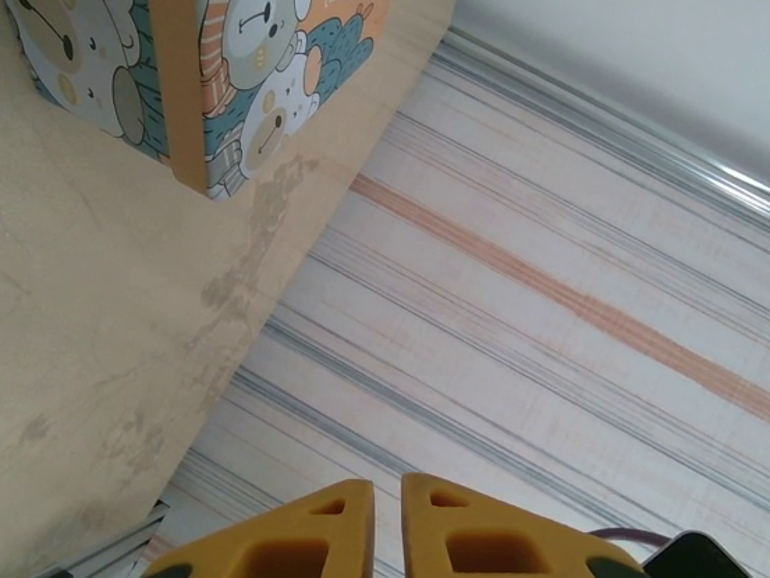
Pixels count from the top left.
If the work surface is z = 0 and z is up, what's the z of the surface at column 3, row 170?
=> 0.0 cm
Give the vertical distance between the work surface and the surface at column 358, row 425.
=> 15.1 cm
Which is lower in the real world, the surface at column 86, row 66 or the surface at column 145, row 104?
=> the surface at column 86, row 66
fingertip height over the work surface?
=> 16.4 cm
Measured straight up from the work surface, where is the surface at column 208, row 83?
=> 7.4 cm
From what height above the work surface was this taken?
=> 15.2 cm
